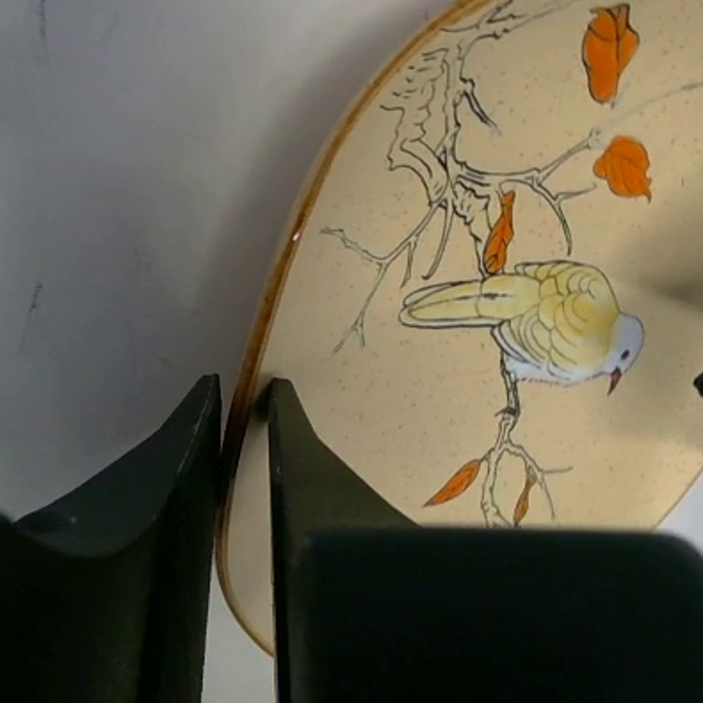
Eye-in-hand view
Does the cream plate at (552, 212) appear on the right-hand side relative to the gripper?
Yep.
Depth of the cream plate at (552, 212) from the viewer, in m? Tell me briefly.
The z-distance from the camera to the cream plate at (552, 212) is 0.173 m.
